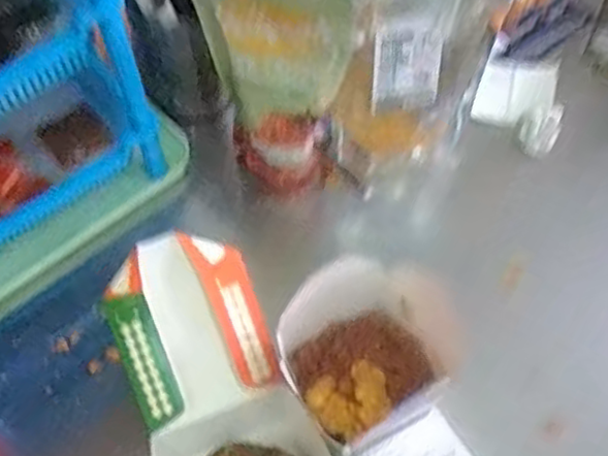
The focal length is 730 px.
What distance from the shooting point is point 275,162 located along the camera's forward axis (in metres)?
0.68

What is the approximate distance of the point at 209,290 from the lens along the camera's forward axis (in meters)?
0.54

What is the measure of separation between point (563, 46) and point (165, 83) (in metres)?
0.41

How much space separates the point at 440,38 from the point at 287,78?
131 millimetres

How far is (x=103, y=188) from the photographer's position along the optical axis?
668 millimetres

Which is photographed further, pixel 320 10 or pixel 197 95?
pixel 197 95

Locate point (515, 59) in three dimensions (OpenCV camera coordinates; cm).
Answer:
(21.7, -17.2, 77.3)

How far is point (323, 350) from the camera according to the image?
575 millimetres

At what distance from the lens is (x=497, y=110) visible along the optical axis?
2.514 ft

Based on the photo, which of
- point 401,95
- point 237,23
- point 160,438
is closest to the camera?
point 160,438

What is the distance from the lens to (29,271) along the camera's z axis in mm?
645

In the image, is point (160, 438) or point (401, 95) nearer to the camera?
point (160, 438)

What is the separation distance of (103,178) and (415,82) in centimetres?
29.1

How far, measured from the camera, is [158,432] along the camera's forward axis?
0.52 meters

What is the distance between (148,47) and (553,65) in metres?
0.41

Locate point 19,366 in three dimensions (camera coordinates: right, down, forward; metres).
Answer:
(-0.247, 0.120, 0.619)

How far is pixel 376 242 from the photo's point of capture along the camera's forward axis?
804 millimetres

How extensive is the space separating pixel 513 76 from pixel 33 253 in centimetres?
49.9

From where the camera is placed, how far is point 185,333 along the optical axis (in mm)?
532

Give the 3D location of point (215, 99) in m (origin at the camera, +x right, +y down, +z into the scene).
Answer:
(-0.090, -0.128, 0.747)

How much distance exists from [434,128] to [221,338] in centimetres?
30.7

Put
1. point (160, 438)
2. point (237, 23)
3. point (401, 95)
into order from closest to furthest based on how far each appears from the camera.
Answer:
point (160, 438) < point (237, 23) < point (401, 95)
